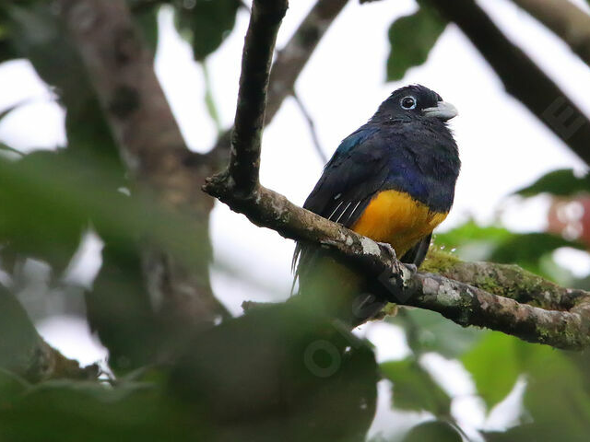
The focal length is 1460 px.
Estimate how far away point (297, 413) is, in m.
0.451
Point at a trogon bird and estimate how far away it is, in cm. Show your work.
Pixel: (383, 193)
Edge pixels: (321, 307), (438, 94)
Apparent size = √((438 − 321)² + (307 − 94)²) = 243 px
True size ≈ 17.5 cm
Distance = focal length × true size ÷ apparent size = 1460 × 17.5 ÷ 243 = 105.1 cm
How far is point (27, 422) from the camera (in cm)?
43.8
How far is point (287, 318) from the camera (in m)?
0.452
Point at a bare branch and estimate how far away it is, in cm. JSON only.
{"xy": [479, 303], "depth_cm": 78.8}
